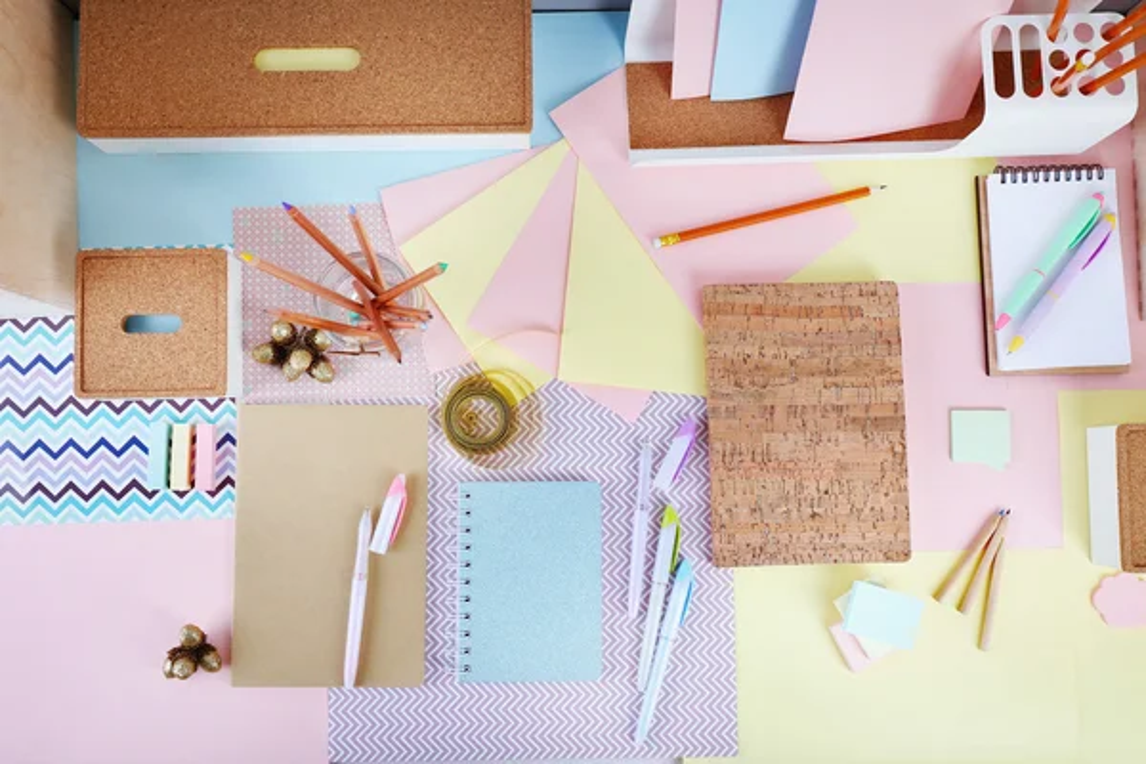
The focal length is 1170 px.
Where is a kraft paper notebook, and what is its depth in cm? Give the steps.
Pixel: (321, 541)
Endpoints: (321, 686), (331, 407)
Size in the image = √((331 - 321)² + (686 - 407)²) = 279 px
True size ≈ 21.0 cm
Distance from the camera = focal length × true size / size in the image = 1170 × 21.0 / 279 = 88.1 cm
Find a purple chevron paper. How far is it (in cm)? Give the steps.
Pixel: (581, 703)
Endpoints: (470, 757), (696, 398)
Size in the image = √((696 - 470)² + (757 - 398)²) = 424 px
True size ≈ 32.2 cm
Distance from the camera = focal length × true size / size in the image = 1170 × 32.2 / 424 = 88.9 cm
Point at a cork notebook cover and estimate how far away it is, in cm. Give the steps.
Pixel: (806, 424)
Endpoints: (797, 285), (814, 562)
Size in the image = √((814 - 797)² + (562 - 285)²) = 278 px
True size ≈ 20.7 cm
Distance from the camera = focal length × true size / size in the image = 1170 × 20.7 / 278 = 87.1 cm
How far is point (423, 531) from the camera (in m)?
0.884
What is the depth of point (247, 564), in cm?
87.9
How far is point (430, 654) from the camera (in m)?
0.886
